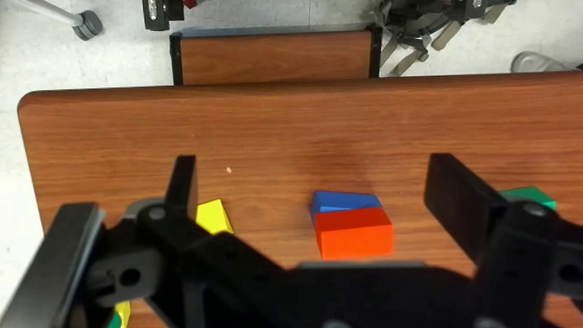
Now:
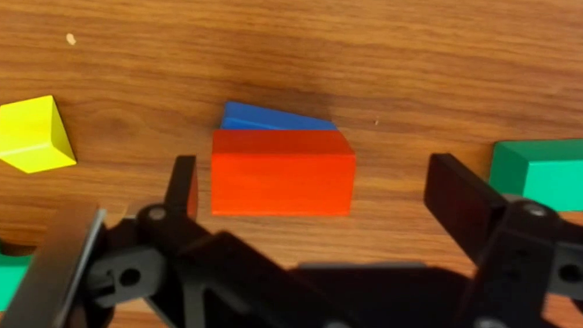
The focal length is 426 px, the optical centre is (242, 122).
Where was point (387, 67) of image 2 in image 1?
[402, 164]
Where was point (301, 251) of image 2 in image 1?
hidden
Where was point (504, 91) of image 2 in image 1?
[472, 168]
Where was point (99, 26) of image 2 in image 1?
[243, 162]
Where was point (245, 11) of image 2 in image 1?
[321, 145]
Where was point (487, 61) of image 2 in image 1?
[460, 154]
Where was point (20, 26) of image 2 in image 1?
[202, 167]
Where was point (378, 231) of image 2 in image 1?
[409, 251]
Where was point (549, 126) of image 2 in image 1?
[502, 184]
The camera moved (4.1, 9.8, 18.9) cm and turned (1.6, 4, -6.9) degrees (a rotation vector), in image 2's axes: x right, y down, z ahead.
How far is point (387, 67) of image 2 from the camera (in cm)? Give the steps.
Match in image 1: (402, 164)
Lens distortion: small
With the camera's turn undone = (402, 164) rotated by (-1.6, -4, 6.9) degrees = (363, 192)
Shift in y = 192 − 67 = 125 px
Pixels from centre = 192 − 122 = 70 px
Depth = (focal length × move down − pixels from centre × move ahead) / shift = (426 × 9.8 − 70 × 18.9) / 125 = (4174.8 − 1323) / 125 = 2851.8 / 125 = 22.8 cm
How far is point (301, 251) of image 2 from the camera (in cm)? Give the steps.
Match in image 1: hidden, so can't triangulate
Estimated depth ≈ 26.5 cm
